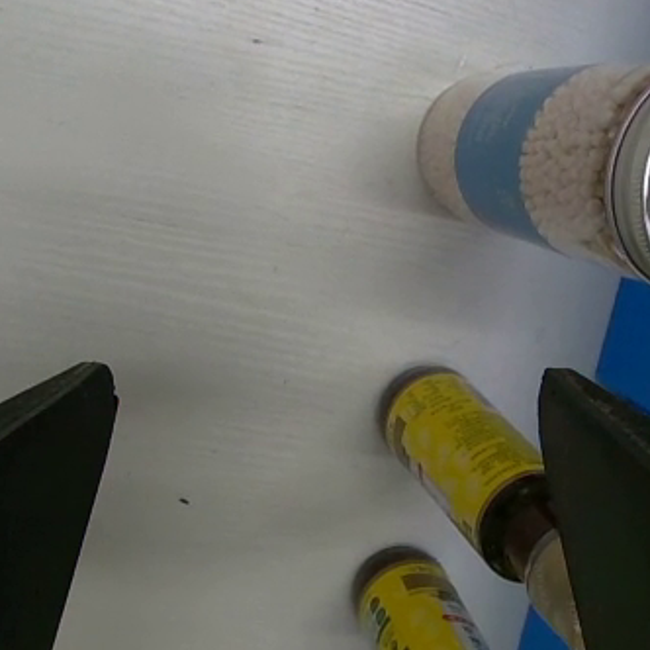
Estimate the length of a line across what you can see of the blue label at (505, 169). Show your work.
Actual size ≈ 5.1 cm
Opposite edges: (495, 228), (524, 72)
Size in the image = sqrt((524 - 495)^2 + (228 - 72)^2) = 159 px
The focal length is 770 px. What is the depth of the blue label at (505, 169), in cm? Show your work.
Distance from the camera = focal length * actual size / size in the image = 770 * 5.1 / 159 = 24.7 cm
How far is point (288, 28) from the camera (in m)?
0.285
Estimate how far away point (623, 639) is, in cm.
10.1
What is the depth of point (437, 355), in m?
0.330
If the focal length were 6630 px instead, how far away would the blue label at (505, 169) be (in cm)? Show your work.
Distance from the camera = focal length * actual size / size in the image = 6630 * 5.1 / 159 = 212.7 cm
